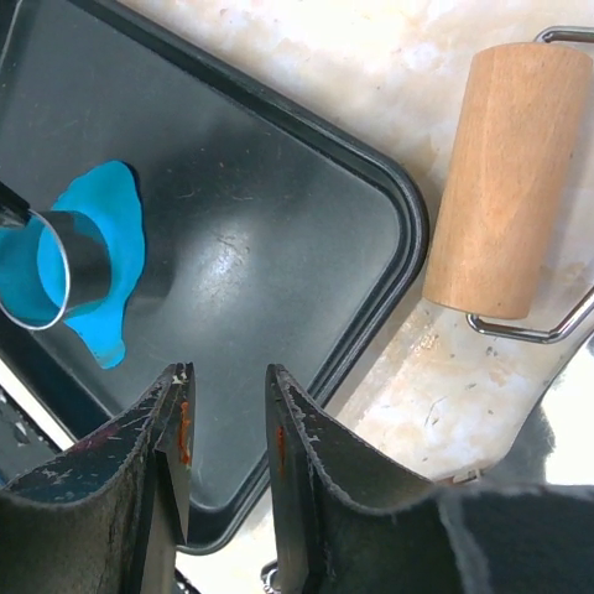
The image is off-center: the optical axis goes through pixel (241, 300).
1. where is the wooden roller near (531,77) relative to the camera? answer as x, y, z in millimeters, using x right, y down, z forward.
(98, -75, 179)
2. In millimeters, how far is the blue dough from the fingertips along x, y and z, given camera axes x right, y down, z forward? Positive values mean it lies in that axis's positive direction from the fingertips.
(-84, -87, 187)
